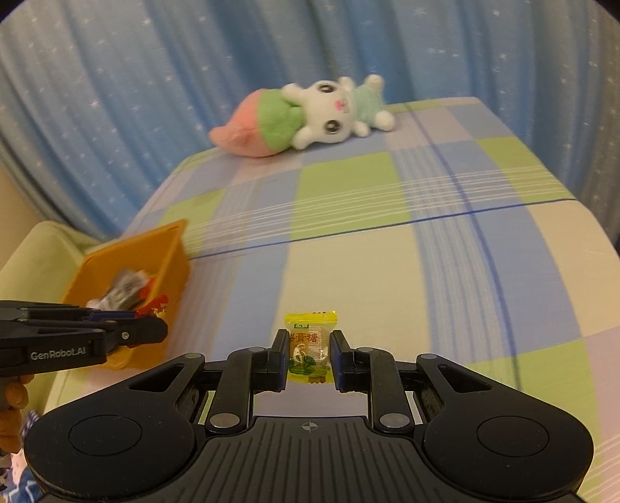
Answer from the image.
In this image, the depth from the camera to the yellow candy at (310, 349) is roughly 136 millimetres.
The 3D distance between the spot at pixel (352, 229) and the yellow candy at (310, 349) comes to 227 millimetres.
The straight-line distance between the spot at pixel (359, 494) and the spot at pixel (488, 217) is 328 millimetres.
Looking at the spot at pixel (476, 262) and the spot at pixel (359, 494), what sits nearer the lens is the spot at pixel (359, 494).
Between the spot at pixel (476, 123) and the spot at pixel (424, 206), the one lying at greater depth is the spot at pixel (476, 123).
